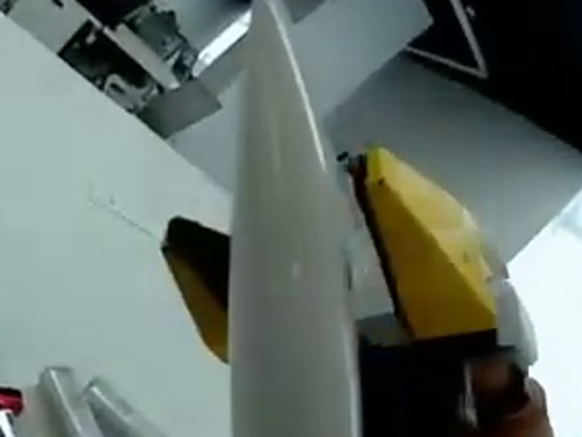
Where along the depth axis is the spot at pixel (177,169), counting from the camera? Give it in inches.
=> 44.9 in from the camera.
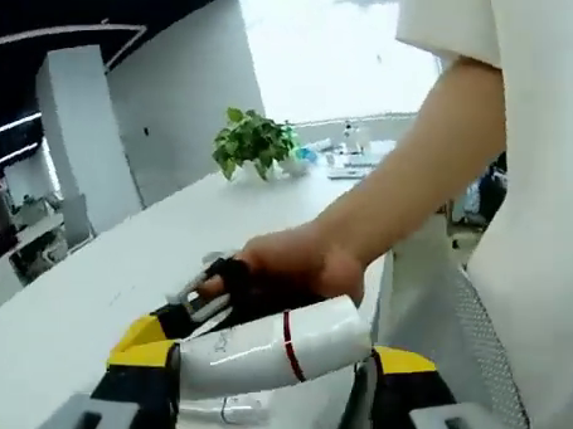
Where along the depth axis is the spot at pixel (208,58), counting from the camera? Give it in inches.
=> 95.7 in from the camera.
